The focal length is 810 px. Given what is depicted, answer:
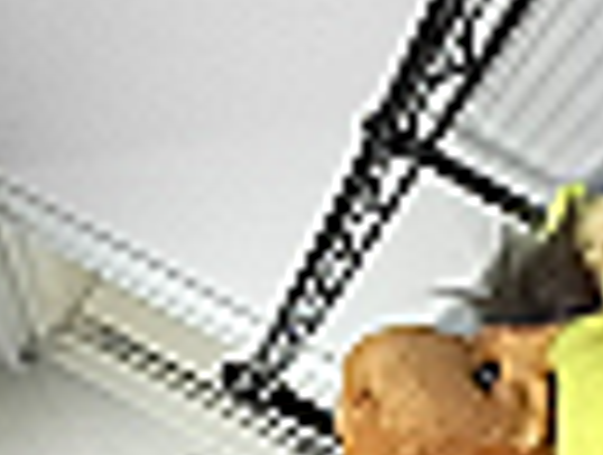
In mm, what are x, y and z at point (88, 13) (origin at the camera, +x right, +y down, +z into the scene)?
(-225, -230, 957)

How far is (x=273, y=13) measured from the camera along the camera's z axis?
2.669ft

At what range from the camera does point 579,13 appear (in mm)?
695

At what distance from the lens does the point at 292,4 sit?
0.790 metres

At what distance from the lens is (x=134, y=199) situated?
4.136ft

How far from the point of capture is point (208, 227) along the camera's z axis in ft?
4.012

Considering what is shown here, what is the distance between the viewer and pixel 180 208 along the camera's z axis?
121.9 centimetres

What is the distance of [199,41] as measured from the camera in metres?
0.900

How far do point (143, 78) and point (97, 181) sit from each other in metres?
0.308

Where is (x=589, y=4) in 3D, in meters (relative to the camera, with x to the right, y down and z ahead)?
(0.247, -0.193, 0.678)

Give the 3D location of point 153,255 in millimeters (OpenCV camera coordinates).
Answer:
(-234, 48, 1388)

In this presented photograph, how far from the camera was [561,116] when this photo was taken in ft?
2.637

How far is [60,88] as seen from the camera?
1109mm
